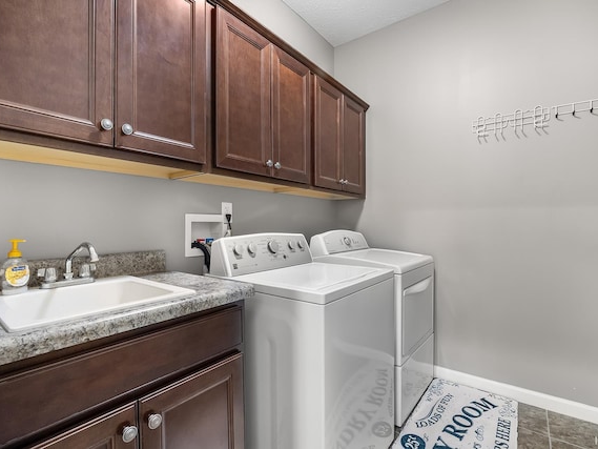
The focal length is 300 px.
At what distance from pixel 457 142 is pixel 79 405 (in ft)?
7.97

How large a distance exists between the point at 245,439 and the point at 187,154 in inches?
47.1

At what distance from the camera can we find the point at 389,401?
1552mm

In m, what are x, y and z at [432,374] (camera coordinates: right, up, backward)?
(0.97, -1.09, -2.23)

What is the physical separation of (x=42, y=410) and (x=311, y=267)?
124 cm

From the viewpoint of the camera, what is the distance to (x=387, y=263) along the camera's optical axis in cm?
174

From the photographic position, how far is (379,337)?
142 centimetres

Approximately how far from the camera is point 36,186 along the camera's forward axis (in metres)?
1.06

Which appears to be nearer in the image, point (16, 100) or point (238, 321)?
point (16, 100)

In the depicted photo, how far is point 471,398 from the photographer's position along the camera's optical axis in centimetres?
200

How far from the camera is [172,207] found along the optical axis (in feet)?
4.87

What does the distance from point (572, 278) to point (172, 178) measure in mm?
2320

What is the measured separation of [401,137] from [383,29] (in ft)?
2.99

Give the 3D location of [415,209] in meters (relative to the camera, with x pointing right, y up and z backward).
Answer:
(0.89, 0.11, -2.35)

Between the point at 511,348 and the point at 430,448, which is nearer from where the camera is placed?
the point at 430,448

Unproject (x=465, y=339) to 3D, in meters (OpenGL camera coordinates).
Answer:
(1.17, -0.81, -2.18)

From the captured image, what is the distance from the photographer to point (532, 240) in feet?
6.40

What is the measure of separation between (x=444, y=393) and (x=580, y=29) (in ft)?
7.78

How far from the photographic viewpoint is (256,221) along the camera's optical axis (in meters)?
1.98

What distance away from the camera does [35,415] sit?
23.2 inches

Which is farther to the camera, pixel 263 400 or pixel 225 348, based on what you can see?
pixel 263 400

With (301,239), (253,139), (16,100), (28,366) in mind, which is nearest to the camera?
(28,366)

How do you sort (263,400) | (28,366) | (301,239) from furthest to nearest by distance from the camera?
(301,239)
(263,400)
(28,366)
